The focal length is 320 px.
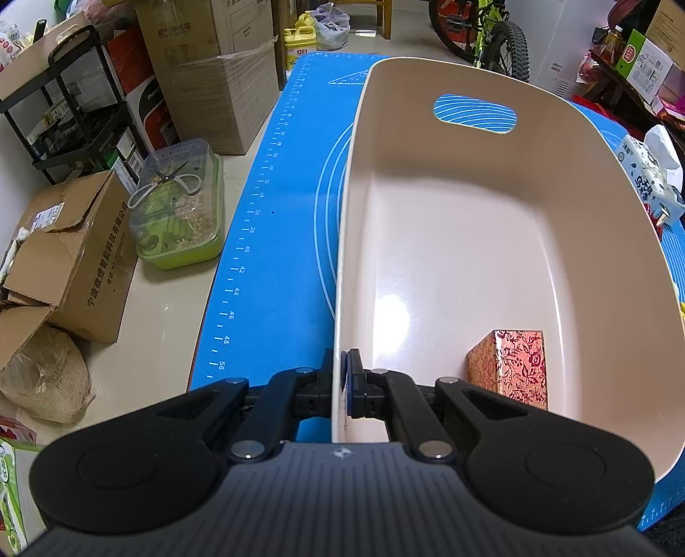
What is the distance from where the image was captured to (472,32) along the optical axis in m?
0.85

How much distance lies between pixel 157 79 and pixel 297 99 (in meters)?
0.68

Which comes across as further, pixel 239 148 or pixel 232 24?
pixel 239 148

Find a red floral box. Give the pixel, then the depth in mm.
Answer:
[511,369], 156 mm

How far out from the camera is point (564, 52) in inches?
34.66

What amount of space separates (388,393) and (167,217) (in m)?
0.74

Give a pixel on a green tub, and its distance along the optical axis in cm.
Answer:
(180, 206), 66.8 cm

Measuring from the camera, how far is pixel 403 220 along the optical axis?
10.63 inches

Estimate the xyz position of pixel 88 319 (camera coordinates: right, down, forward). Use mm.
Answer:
(-575, 87, 543)

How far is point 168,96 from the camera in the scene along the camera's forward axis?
0.74 meters

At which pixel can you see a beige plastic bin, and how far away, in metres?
[483,257], 0.255 metres

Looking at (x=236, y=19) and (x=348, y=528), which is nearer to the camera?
(x=348, y=528)

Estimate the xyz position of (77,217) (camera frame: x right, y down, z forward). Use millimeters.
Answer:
(-616, -145, 532)

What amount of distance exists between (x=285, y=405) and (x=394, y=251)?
19.4 cm

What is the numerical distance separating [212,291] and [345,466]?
0.21 meters

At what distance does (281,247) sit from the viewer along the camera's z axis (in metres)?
0.25

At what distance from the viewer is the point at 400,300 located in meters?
0.24

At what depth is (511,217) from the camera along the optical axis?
276 mm

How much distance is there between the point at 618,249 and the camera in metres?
0.17

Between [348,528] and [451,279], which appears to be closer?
[348,528]
